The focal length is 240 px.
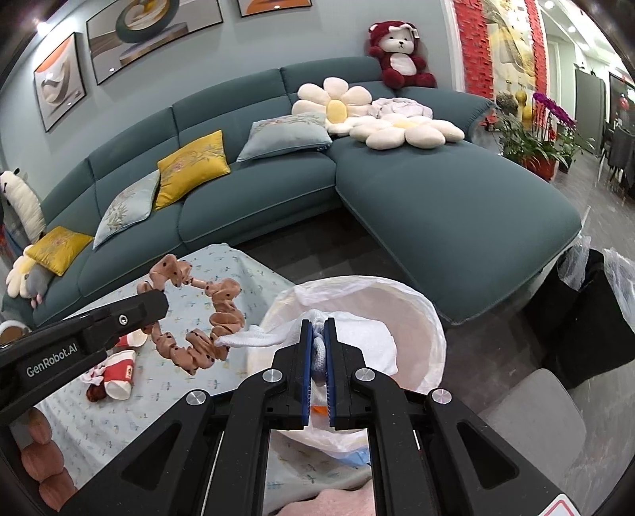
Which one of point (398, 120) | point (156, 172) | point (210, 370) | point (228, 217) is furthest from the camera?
point (156, 172)

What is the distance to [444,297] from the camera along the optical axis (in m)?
0.480

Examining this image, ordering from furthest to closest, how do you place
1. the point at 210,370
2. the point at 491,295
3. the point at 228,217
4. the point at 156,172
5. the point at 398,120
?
the point at 156,172
the point at 398,120
the point at 228,217
the point at 491,295
the point at 210,370

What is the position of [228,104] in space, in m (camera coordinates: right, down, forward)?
(-0.547, -0.977, 1.179)

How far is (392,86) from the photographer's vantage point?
130.3 cm

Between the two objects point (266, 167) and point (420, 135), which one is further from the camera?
point (266, 167)

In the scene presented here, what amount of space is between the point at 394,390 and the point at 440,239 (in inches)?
20.44

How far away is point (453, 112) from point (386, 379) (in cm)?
147.9

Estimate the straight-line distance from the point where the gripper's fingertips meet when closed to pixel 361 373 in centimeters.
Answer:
5.2

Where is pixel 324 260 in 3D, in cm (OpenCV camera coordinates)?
(2.3, -2.9, 112.6)

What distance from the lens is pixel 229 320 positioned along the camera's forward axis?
145 millimetres

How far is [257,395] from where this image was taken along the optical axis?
68 millimetres

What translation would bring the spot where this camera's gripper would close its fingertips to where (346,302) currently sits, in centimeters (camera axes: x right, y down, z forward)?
(4.3, 2.0, 25.7)

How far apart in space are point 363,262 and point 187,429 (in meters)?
1.044

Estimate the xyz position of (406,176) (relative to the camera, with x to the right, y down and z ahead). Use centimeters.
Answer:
(27.4, -28.1, 69.7)

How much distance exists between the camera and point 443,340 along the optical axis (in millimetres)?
271

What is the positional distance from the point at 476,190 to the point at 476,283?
327mm

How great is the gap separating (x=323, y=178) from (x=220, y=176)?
0.474 m

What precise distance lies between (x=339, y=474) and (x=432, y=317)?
0.851ft

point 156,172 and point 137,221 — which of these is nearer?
point 137,221

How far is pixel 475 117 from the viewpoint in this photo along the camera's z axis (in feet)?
3.078

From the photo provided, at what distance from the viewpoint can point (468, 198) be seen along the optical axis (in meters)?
0.570

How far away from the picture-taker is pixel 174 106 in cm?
108.3

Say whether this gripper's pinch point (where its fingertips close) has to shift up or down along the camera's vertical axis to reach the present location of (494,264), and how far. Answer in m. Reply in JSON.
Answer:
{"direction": "up", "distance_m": 0.042}

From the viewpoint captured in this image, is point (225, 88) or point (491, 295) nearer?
point (491, 295)

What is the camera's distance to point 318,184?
95.8 centimetres

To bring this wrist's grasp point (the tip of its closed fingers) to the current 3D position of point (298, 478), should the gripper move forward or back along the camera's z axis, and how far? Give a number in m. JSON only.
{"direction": "forward", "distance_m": 0.083}
